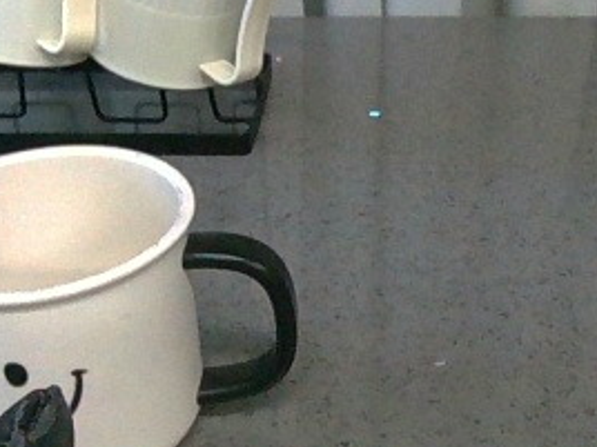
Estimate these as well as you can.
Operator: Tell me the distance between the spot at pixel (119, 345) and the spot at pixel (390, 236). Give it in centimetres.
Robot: 19.4 cm
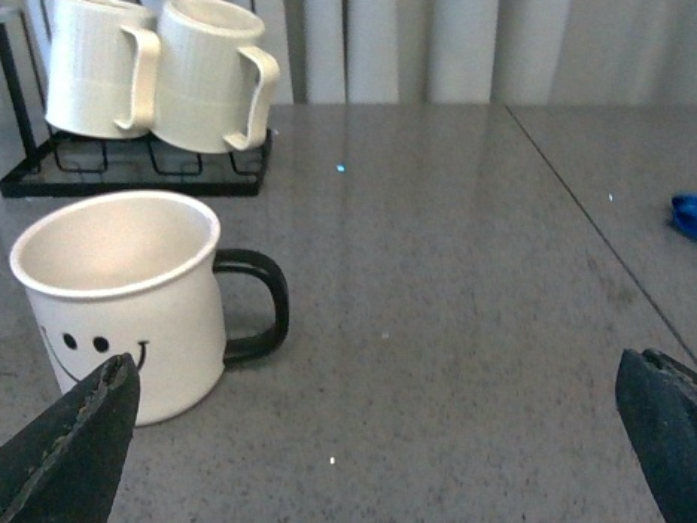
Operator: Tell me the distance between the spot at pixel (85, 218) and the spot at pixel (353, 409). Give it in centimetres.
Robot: 17.2 cm
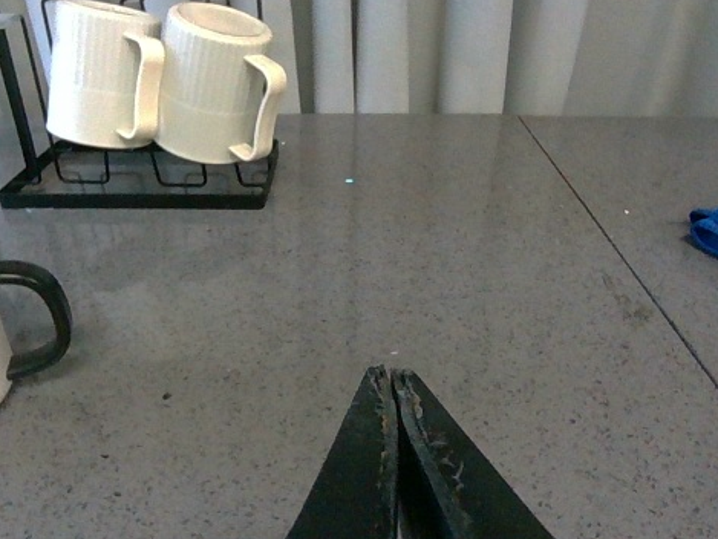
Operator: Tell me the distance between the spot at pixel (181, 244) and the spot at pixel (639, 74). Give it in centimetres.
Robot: 58.5 cm
